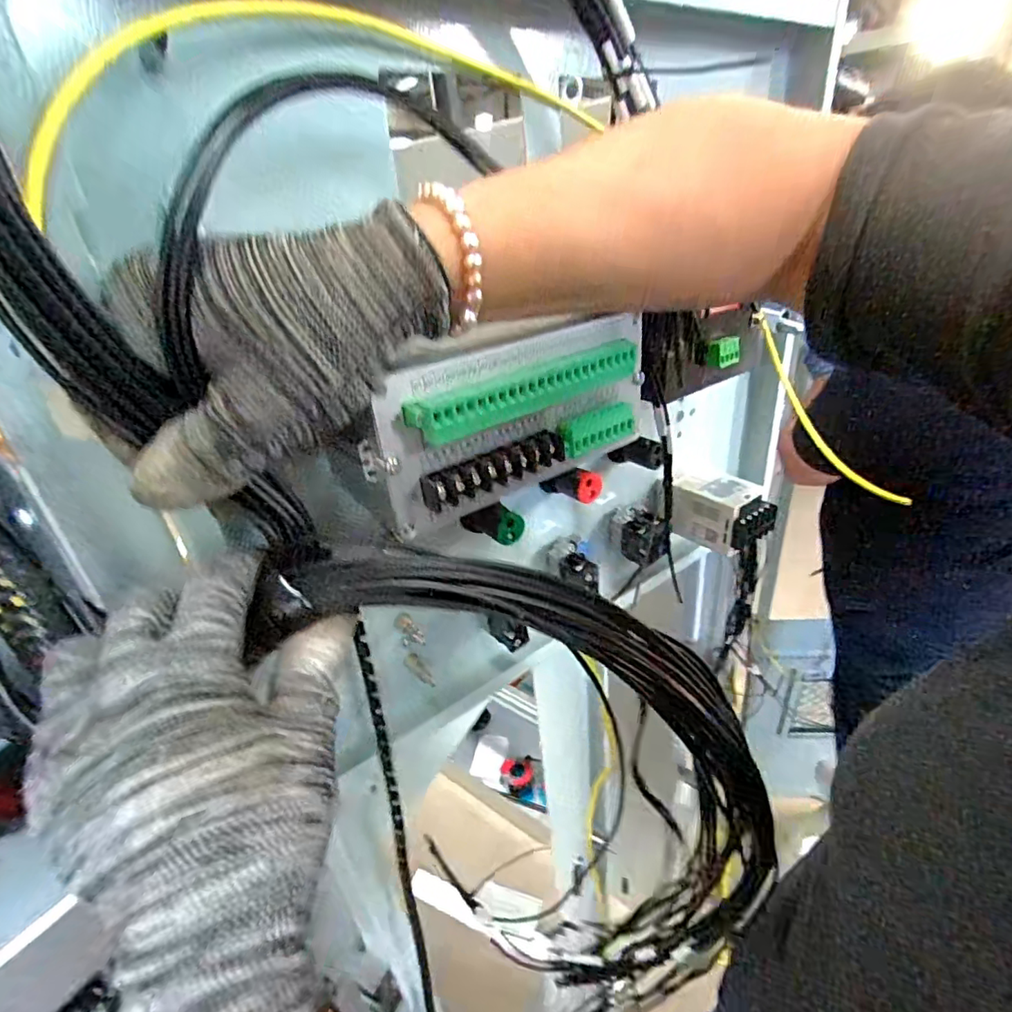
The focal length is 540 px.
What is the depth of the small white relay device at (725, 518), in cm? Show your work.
Edge pixels: (672, 514), (776, 514)
Physical size ≈ 8.4 cm
Size in pixels = 776 − 672 = 104 px
Depth = focal length × physical size ÷ size in pixels = 540 × 8.4 ÷ 104 = 43.6 cm
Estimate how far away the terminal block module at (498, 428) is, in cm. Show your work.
Edge pixels: (360, 471), (639, 353)
Physical size ≈ 13.4 cm
Size in pixels = √((639 − 360)² + (471 − 353)²) = 303 px
Depth = focal length × physical size ÷ size in pixels = 540 × 13.4 ÷ 303 = 23.9 cm
